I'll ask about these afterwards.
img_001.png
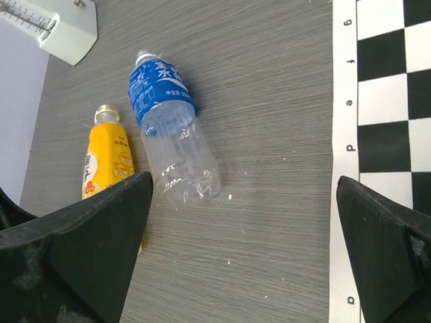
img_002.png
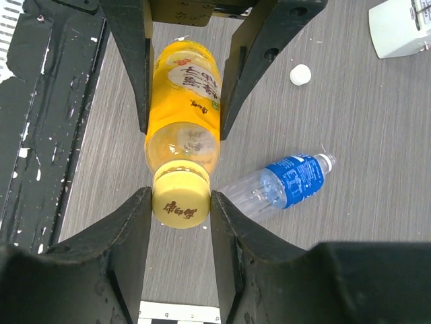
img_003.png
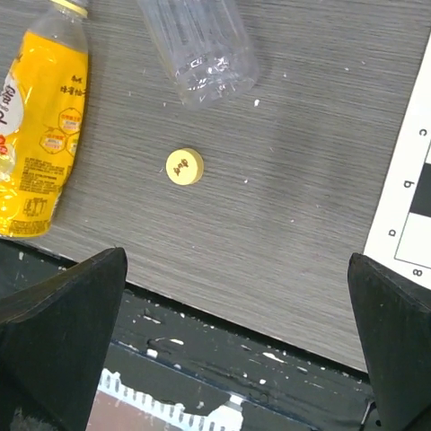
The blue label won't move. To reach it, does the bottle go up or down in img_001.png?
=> up
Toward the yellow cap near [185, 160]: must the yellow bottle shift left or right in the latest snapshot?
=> right
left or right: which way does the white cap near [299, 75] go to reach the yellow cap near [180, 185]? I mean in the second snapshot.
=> left
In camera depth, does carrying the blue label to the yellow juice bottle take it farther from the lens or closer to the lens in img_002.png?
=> closer
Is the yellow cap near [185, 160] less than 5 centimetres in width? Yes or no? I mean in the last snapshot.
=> Yes
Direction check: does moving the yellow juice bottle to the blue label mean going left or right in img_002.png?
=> right
